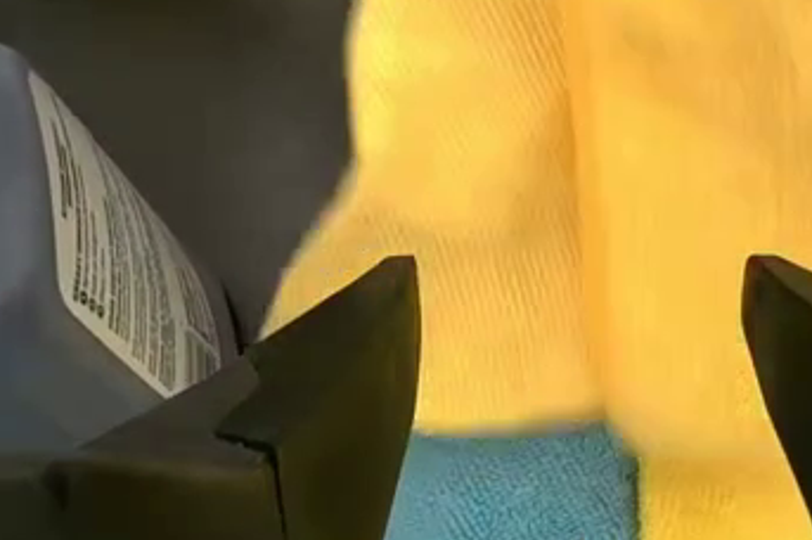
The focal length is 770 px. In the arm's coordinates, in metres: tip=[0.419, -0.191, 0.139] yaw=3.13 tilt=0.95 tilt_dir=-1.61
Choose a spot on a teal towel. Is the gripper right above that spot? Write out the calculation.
Teal towel: pixel (512, 519)
Going straight down, the gripper lands at: (548, 459)
Offset right in the image ≈ -0.008 m
Offset up in the image ≈ -0.012 m
Image right, in the arm's axes = (cos(yaw), sin(yaw)) = (cos(3.13), sin(3.13)) = (-1.000, 0.012)
Image up, in the arm's axes = (-sin(yaw), cos(yaw)) = (-0.012, -1.000)
Move = offset right × image right + offset up × image up = -0.008 × (-1.000, 0.012) + (-0.012) × (-0.012, -1.000) = (0.008, 0.012) m
New position = tip + move = (0.419, -0.191) + (0.008, 0.012) = (0.427, -0.179) m
Distance to move = √(0.008² + 0.012²) = 0.014 m
Lined up (within 0.02 m)? 0.014 < 0.02, so yes
